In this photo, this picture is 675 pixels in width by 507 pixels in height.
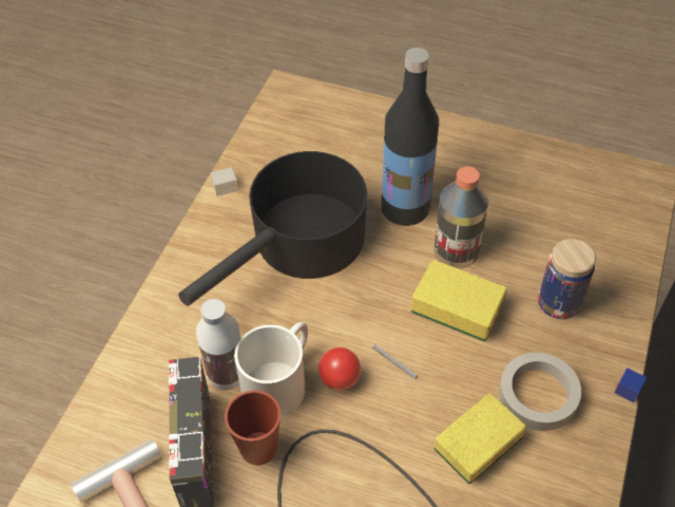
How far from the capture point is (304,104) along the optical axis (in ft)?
5.056

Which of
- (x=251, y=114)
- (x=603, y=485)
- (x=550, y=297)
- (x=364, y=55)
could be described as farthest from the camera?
(x=364, y=55)

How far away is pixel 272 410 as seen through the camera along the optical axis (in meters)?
1.108

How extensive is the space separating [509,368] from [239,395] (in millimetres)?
362

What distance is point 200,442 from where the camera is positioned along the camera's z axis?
3.460 ft

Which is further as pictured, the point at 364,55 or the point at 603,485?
the point at 364,55

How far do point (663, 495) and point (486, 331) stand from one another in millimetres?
325

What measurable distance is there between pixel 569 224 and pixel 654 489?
40.5 centimetres

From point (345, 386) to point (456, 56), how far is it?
1941 mm

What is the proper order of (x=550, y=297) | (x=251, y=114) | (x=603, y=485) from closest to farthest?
1. (x=603, y=485)
2. (x=550, y=297)
3. (x=251, y=114)

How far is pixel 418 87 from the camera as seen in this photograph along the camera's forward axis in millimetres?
1183

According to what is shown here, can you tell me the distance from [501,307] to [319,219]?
12.19 inches

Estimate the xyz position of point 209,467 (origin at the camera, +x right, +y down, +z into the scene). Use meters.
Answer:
(-0.157, 0.262, 1.101)

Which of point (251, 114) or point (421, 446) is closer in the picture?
point (421, 446)

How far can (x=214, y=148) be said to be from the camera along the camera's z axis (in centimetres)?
265.7

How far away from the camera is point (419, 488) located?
3.651ft

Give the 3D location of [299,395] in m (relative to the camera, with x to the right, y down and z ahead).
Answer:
(-0.050, 0.185, 1.172)

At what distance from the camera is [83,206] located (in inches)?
99.37

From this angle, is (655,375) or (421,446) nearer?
(421,446)

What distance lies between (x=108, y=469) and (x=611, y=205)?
83.7 centimetres

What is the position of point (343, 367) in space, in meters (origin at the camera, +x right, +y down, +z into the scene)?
(0.008, 0.147, 1.163)

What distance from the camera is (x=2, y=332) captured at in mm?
2271

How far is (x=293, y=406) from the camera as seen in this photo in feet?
3.858
